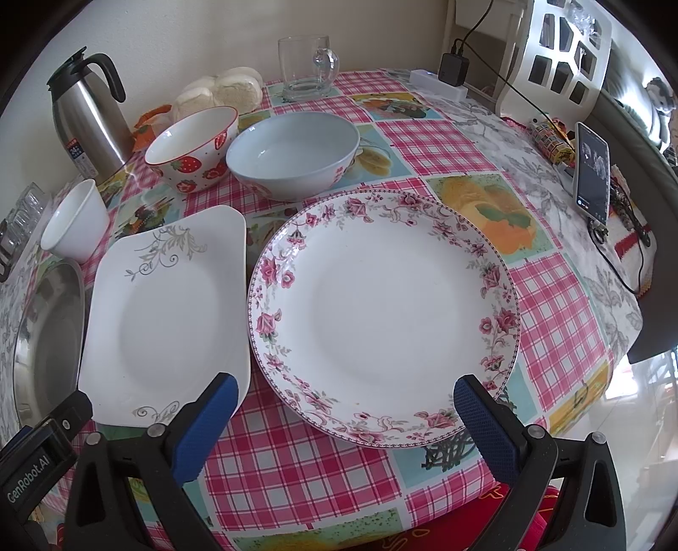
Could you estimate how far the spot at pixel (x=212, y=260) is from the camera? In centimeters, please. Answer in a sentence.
The spot at pixel (x=212, y=260) sits 18.7 cm from the camera.
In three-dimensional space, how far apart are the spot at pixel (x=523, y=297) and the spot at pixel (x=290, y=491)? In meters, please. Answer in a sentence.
A straight line from the spot at pixel (x=523, y=297) to the spot at pixel (x=290, y=491) would be 0.231 m long.
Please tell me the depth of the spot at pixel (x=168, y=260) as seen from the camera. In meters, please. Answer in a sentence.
The spot at pixel (x=168, y=260) appears at a camera distance of 0.194 m.
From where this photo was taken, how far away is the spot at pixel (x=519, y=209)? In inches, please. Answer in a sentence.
The depth of the spot at pixel (x=519, y=209) is 9.2 in.
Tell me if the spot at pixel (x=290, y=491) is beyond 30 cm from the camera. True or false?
false
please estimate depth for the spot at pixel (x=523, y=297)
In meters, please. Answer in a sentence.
The camera sees the spot at pixel (x=523, y=297) at a depth of 0.187 m.
